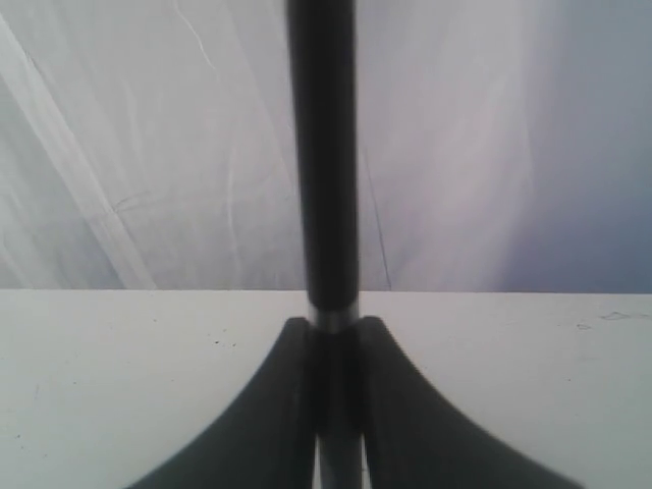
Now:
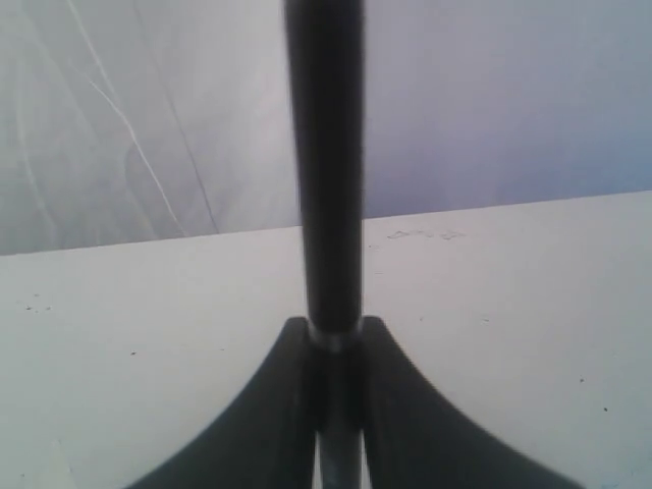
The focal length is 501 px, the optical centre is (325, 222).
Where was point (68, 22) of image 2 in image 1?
[285, 82]
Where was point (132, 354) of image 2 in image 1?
hidden
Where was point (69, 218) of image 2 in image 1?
[255, 262]
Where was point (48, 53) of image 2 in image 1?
[264, 110]
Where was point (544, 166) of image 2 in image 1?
out of view
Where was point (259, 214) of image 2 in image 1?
[437, 276]
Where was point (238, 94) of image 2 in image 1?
[434, 150]
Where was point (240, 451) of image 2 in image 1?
on the gripper
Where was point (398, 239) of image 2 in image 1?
[616, 321]
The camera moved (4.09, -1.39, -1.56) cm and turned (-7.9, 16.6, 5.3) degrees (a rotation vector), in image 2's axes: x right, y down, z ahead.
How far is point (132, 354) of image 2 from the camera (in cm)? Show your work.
Same point in image 1: hidden, so can't triangulate
Depth: about 42.8 cm
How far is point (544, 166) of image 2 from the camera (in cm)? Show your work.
Same point in image 1: out of view, so can't triangulate
Depth: about 55.4 cm
